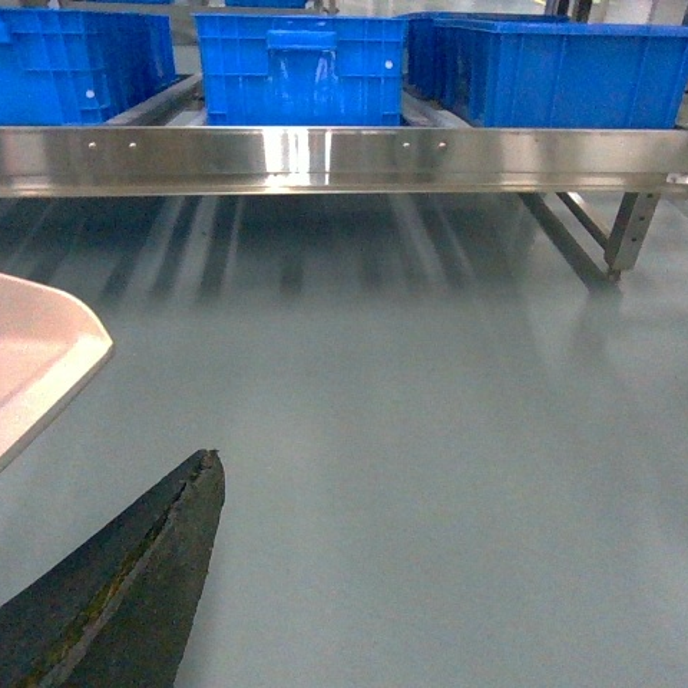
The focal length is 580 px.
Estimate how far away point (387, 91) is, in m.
0.91
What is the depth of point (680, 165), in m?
0.96
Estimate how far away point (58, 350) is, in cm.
30.6
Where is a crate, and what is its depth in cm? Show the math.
Location: (274, 70)
Endpoints: (202, 70), (400, 70)
Apparent size = 400 - 202 = 198 px
Physical size ~ 29.5 cm
Distance from the camera = focal length * physical size / apparent size = 580 * 29.5 / 198 = 86.4 cm
